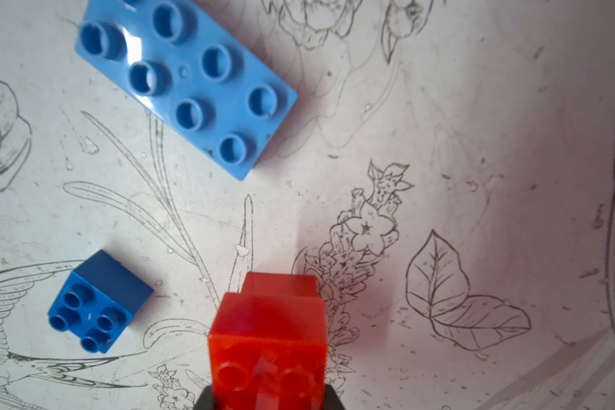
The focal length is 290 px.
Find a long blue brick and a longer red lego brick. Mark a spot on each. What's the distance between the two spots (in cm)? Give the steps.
Long blue brick: pixel (184, 78), depth ≈ 8.7 cm
Longer red lego brick: pixel (266, 343), depth ≈ 7.5 cm
Difference across the image ≈ 7.5 cm
Depth difference = 8.7 - 7.5 = 1.2 cm
Straight-line distance = √(difference across the image² + depth difference²) = √(7.5² + 1.2²) = 7.6 cm
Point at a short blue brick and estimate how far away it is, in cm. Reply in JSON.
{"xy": [98, 301], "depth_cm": 12.7}
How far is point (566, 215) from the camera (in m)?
0.11
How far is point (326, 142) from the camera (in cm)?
10.8
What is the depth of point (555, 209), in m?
0.11
